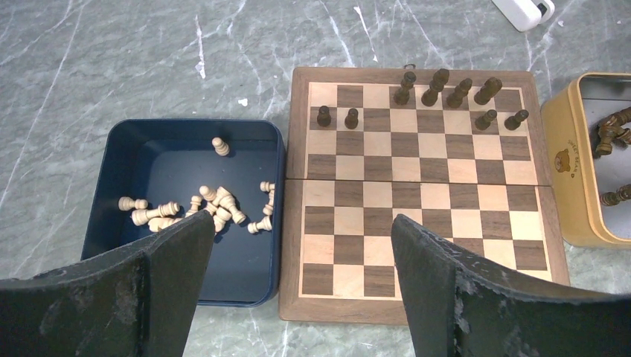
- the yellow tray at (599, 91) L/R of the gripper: Right
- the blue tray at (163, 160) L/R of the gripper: Left
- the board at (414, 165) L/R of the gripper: Right
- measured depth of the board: 352 mm
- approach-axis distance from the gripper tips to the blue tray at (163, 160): 180 mm
